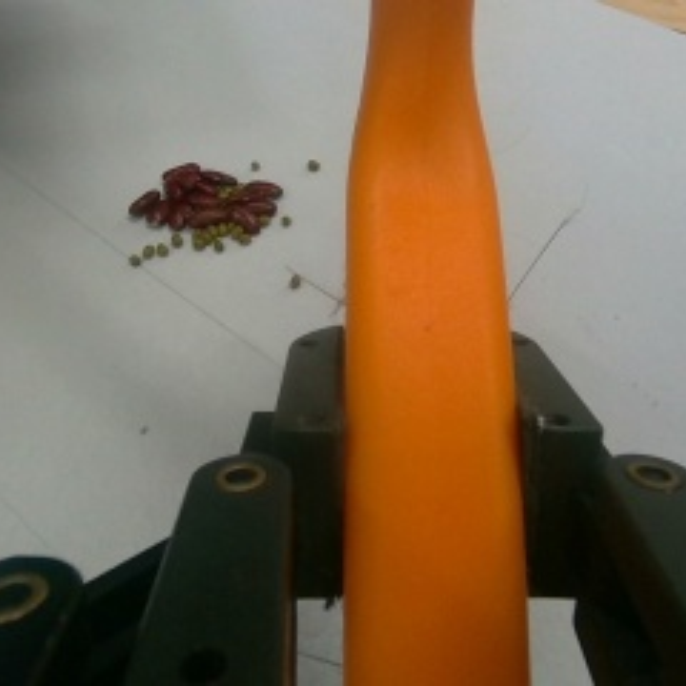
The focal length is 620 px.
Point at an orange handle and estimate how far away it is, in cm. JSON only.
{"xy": [435, 564], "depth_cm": 7.5}
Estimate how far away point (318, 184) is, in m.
0.272
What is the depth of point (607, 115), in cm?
30.2
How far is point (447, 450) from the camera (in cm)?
8.1
